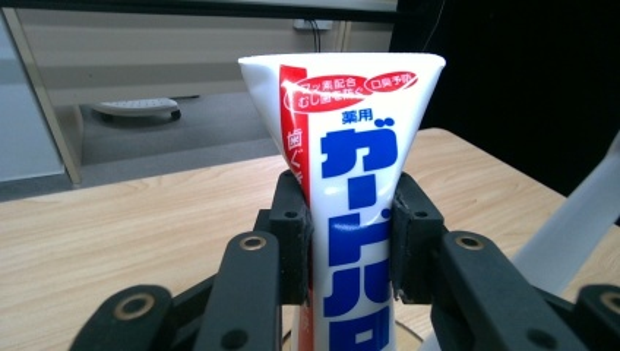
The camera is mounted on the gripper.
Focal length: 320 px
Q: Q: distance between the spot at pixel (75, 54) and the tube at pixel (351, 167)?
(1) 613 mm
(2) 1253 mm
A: 2
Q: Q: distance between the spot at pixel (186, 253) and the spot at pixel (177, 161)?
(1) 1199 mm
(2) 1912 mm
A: 1
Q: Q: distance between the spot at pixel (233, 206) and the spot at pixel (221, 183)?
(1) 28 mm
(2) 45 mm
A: 2
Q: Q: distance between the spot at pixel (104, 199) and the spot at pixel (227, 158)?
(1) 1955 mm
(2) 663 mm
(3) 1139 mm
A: 3
